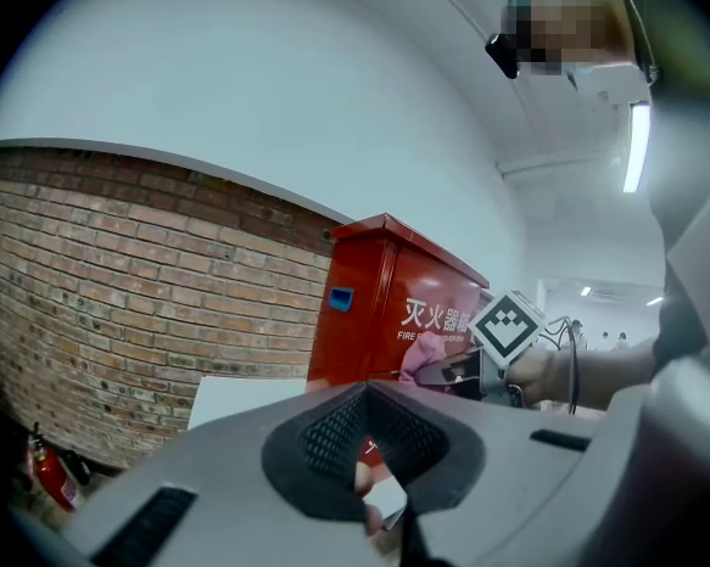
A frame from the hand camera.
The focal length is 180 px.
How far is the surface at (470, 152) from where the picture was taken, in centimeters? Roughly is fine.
approx. 115 centimetres
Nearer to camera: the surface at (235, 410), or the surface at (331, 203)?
the surface at (235, 410)
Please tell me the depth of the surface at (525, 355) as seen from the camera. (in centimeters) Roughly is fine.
approx. 16 centimetres
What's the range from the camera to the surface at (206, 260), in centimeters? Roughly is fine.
approx. 53 centimetres
